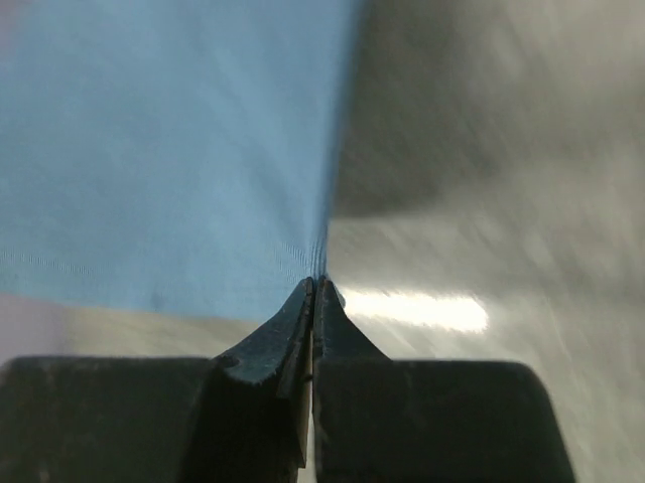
Q1. The surface at (493, 108) is how far from the surface at (525, 24)?
A1. approx. 58 mm

Q2. The surface at (394, 350) is how far from the surface at (115, 190)?
A2. approx. 269 mm

Q3. The surface at (218, 238) is how far from the surface at (368, 269)?
A3. approx. 138 mm

